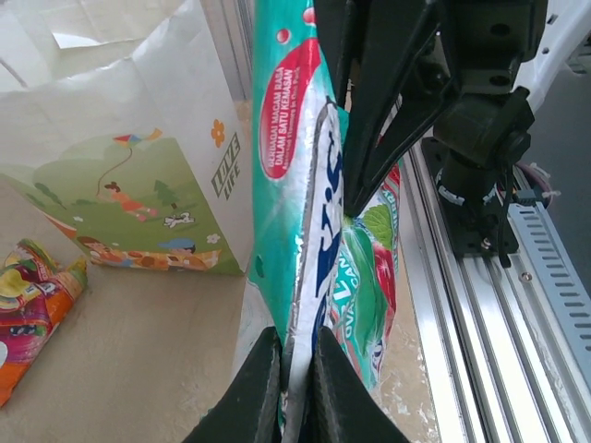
Which of the two, the surface at (63, 37) or the candy bag at (309, 231), is further from the camera?
surface at (63, 37)

The surface at (508, 142) farther than the surface at (72, 96) by in cm?
11.4

How far apart are the surface at (496, 142) and the candy bag at (309, 231) in real space, point to point in cm?
33.4

Say the depth of the surface at (23, 368). In cm, please.
36.4

